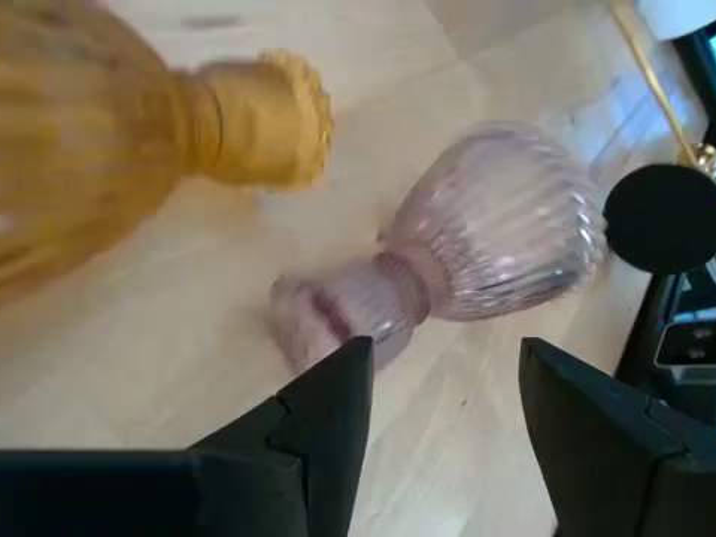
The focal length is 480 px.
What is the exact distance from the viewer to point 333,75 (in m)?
0.18

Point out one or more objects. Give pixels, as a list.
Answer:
- pinkish glass holder [492,246]

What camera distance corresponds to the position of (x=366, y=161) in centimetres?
18.3

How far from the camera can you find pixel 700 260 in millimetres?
257

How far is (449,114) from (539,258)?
0.11 meters

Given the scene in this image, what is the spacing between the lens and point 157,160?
0.10 m

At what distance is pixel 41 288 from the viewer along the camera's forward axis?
0.366ft

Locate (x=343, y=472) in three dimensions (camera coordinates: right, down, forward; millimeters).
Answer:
(-2, 33, 78)

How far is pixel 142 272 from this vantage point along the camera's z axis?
0.13m

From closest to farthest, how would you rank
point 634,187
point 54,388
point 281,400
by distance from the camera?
point 281,400, point 54,388, point 634,187

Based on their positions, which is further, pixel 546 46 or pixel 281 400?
pixel 546 46

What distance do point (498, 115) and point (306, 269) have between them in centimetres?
15.5

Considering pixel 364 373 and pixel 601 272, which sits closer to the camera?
pixel 364 373

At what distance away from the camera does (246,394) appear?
13.3 cm

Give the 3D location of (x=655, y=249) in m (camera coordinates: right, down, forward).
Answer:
(0.176, -0.011, 0.270)

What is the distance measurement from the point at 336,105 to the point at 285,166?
0.220ft

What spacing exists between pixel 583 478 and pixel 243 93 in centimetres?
10.5

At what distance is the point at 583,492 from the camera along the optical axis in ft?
0.24
